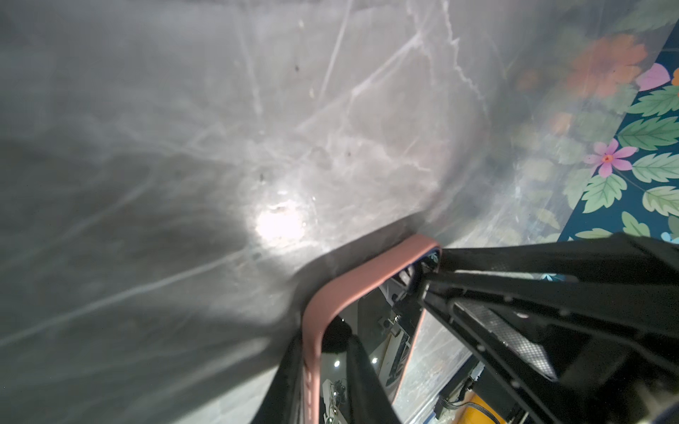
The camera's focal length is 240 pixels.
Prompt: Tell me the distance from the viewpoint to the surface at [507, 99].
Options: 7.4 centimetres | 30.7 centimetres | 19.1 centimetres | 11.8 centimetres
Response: 11.8 centimetres

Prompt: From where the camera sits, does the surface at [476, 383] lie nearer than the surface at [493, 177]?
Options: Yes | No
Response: No

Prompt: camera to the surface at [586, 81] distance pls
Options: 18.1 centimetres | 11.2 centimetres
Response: 18.1 centimetres

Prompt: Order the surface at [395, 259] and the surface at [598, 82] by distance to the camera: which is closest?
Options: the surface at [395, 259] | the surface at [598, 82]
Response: the surface at [395, 259]

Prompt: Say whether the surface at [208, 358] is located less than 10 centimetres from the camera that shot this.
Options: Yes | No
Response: Yes

